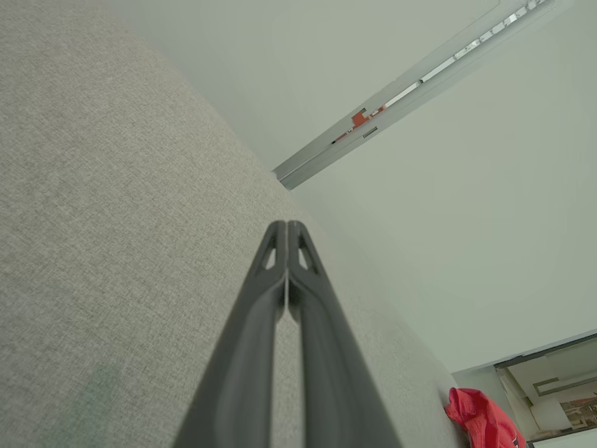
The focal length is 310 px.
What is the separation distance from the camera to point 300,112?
68.3cm

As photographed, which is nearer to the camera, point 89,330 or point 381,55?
point 89,330

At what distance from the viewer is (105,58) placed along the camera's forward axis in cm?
26.3

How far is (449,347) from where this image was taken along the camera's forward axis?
1089 millimetres

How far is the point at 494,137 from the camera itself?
0.686 metres

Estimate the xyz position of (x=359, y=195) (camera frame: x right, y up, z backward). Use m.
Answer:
(0.156, 0.076, -0.787)

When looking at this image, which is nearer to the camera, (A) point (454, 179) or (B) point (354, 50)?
(B) point (354, 50)

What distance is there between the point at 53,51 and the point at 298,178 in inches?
23.28

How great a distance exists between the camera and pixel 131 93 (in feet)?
0.873

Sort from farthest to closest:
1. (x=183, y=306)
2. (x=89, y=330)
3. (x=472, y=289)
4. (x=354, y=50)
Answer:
(x=472, y=289) > (x=354, y=50) > (x=183, y=306) > (x=89, y=330)

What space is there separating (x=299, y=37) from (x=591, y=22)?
54.7 cm

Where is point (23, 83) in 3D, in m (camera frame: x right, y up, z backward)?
(-0.186, 0.095, -0.183)

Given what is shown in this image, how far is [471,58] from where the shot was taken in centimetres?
60.5

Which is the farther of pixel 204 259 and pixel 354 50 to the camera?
pixel 354 50

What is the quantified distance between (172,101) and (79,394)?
0.927ft

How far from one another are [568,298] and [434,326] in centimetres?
38.2

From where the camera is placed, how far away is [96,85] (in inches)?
9.24

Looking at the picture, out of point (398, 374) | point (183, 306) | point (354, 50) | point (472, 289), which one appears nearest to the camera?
point (183, 306)

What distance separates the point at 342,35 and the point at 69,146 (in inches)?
22.64

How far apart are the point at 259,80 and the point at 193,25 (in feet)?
0.568

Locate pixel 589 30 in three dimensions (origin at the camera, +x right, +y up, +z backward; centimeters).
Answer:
(55.0, 36.4, -56.3)

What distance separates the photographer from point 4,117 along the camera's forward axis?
6.37 inches

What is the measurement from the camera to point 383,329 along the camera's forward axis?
0.470 metres
